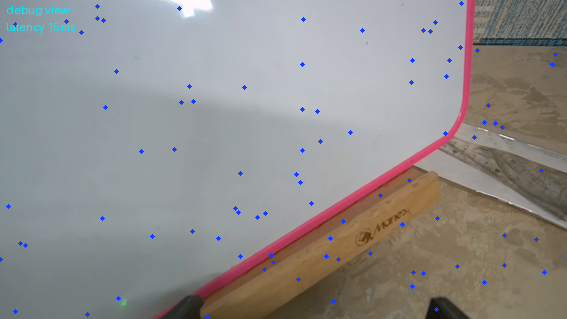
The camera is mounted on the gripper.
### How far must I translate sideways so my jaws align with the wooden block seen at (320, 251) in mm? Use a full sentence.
Taken left-right from the claw, the wooden block seen at (320, 251) is located 1 millimetre to the right.

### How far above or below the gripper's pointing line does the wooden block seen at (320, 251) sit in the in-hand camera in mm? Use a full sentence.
Looking through the wrist camera, the vertical separation between the gripper's forward line and the wooden block seen at (320, 251) is 6 millimetres up.

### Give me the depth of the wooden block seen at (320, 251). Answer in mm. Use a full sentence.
The z-distance from the camera to the wooden block seen at (320, 251) is 114 millimetres.

